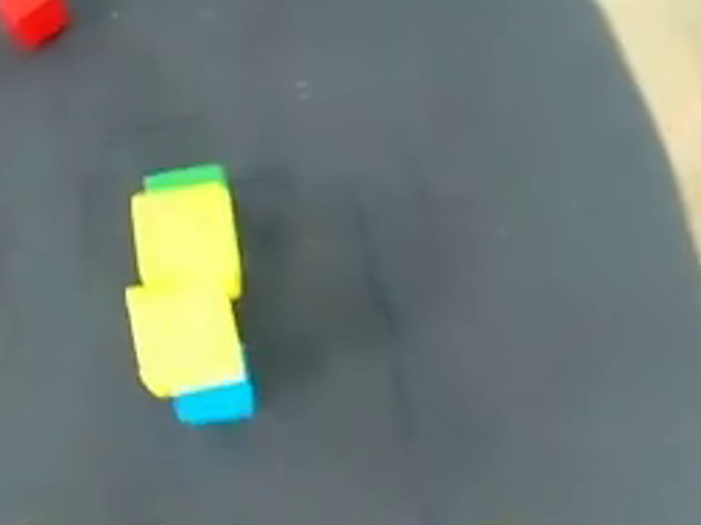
The way the red cube located at (29, 9) must go, vertically in the frame, to land at the top yellow cube located at (185, 233) is down.
In the image, the red cube located at (29, 9) is, relative to the top yellow cube located at (185, 233), on the left.
In the frame, the red cube located at (29, 9) relative to the blue cube located at (216, 406) is on the left.
Toward the red cube located at (29, 9), the blue cube located at (216, 406) must move in the image in this vertical direction: up.
Pushing the red cube located at (29, 9) to the top yellow cube located at (185, 233) moves it, in depth from the camera, closer
